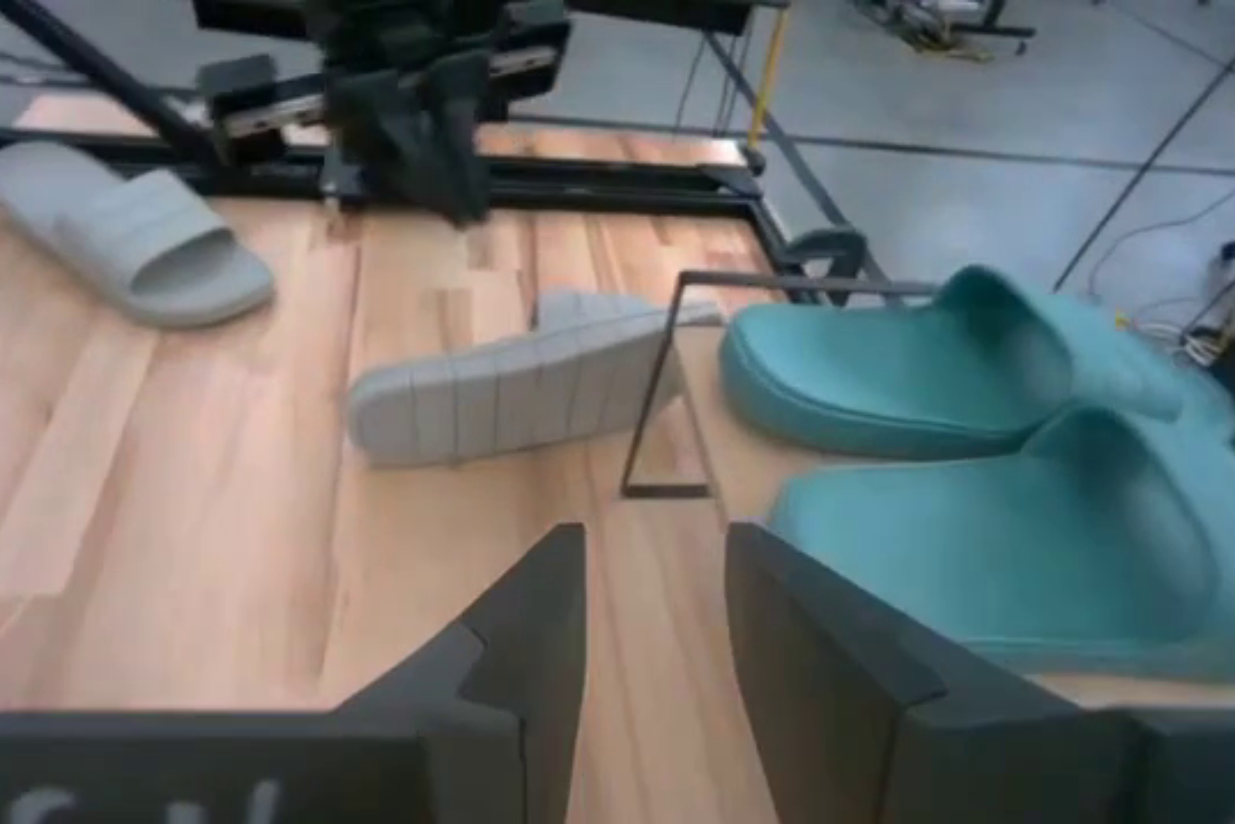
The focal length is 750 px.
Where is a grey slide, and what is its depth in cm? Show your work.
Location: (152, 252)
Edge pixels: (84, 279), (173, 177)
Apparent size = √((173 − 84)² + (279 − 177)²) = 135 px
True size ≈ 10.5 cm
Depth = focal length × true size / apparent size = 750 × 10.5 / 135 = 58.3 cm
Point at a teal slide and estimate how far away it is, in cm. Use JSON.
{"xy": [1102, 553], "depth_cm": 29.9}
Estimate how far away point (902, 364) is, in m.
0.368
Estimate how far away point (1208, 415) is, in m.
0.356
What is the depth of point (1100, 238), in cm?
284.9
